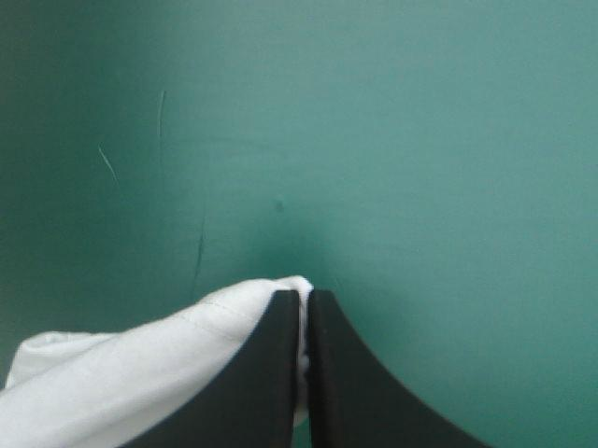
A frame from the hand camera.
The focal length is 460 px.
Using depth, how far is pixel <590, 128> from pixel <588, 176>? (Unit: meters) Tell me briefly. -> That's roughly 0.021 m.
Find the depth of pixel <64, 290>. (Unit: meters) Tell me briefly. -> Maybe 0.194 m.
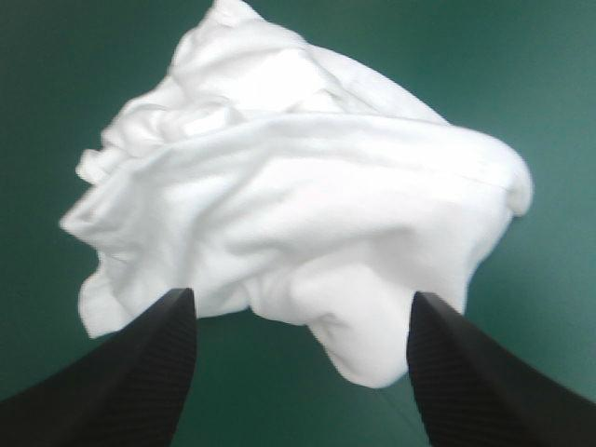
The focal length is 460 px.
Using depth, how far is pixel <531, 144> from pixel <534, 141>? (Unit: meters) Tell me briefly. -> That's roughly 0.002 m.
Find the depth of pixel <264, 289>. (Unit: meters) Tell me briefly. -> Maybe 0.239 m.
